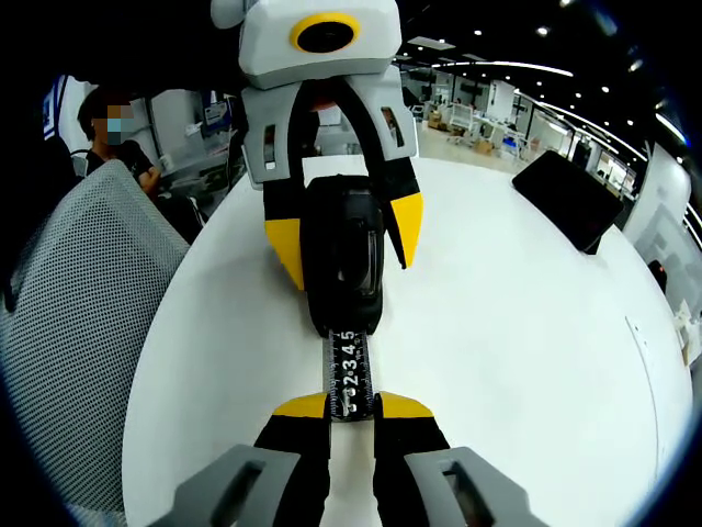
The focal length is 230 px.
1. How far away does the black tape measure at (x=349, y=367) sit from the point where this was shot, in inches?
4.9 in
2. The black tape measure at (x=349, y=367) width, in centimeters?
2.2 cm
